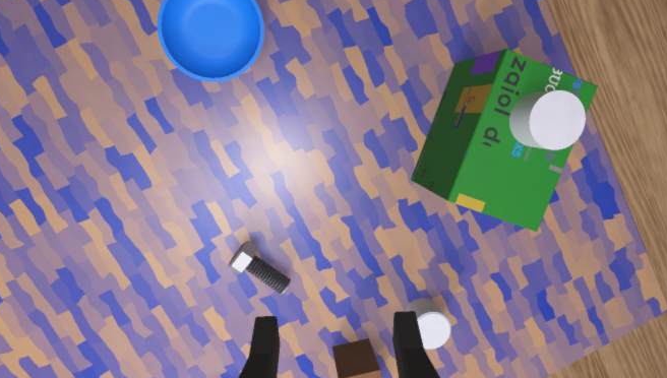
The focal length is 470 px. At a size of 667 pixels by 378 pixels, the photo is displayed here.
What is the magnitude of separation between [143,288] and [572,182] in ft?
1.269

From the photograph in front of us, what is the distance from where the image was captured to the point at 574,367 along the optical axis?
1303mm

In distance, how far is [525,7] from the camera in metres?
0.390

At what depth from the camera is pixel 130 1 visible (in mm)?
360

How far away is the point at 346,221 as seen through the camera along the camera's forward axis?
1.330ft

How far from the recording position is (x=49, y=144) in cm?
37.1

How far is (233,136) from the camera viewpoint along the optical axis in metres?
0.384

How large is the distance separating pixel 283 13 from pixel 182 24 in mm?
78

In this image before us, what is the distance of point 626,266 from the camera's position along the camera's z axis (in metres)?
0.439

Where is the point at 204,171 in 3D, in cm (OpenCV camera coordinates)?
(-10.6, -1.5, 38.7)

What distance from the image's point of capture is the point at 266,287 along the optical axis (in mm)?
408

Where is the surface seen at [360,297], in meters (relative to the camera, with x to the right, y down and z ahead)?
(0.024, 0.096, 0.418)

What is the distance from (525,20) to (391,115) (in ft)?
0.451
